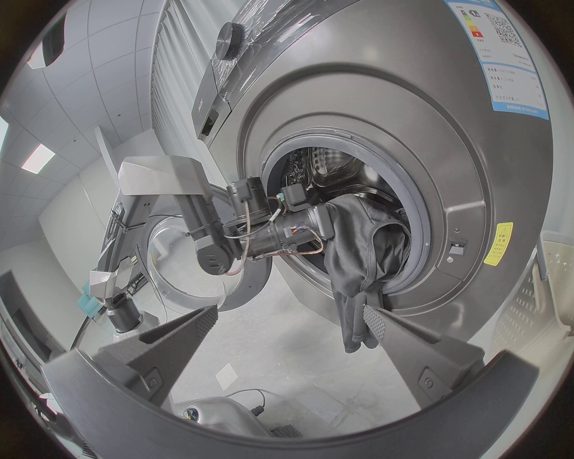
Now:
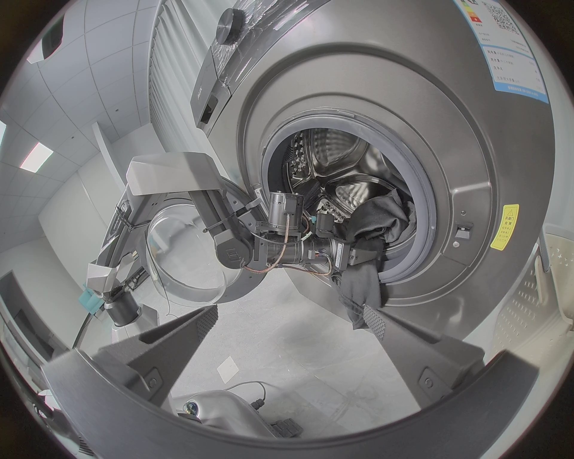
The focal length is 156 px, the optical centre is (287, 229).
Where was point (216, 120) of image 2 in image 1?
[217, 133]
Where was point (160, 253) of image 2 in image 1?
[160, 260]
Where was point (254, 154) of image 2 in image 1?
[254, 168]
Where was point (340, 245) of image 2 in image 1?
moved
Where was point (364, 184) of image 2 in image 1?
[362, 194]
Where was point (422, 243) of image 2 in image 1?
[417, 258]
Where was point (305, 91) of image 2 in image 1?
[303, 110]
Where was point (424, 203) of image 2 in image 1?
[418, 220]
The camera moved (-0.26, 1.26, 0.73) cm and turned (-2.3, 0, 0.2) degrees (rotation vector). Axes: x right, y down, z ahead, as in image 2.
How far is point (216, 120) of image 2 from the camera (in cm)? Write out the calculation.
Match in image 1: (217, 133)
Lens distortion: too large to triangulate
Estimated depth ≈ 27.6 cm
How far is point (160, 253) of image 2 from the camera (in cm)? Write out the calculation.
Match in image 1: (160, 260)
Lens distortion: too large to triangulate
Estimated depth ≈ 37.5 cm
